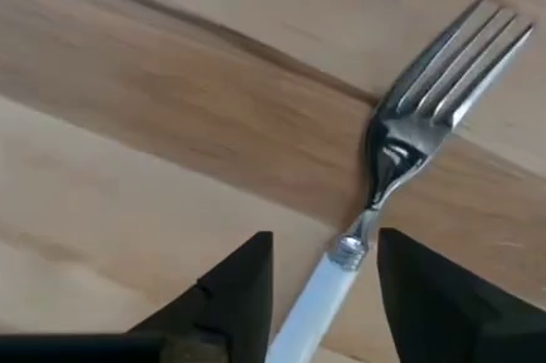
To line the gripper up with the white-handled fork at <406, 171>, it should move 1.0in right and 0.5in up.
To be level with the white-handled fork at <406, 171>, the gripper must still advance 0.9in.
